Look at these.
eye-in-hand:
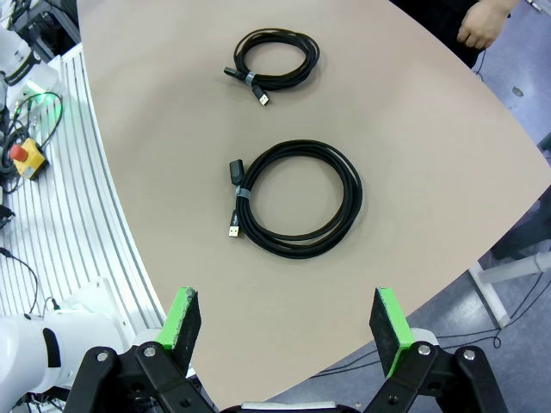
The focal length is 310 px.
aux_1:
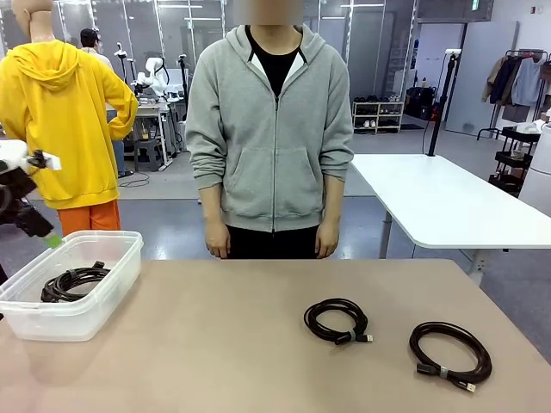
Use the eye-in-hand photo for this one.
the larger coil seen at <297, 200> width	5.7 in
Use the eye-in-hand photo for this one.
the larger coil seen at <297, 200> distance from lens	15.2 in
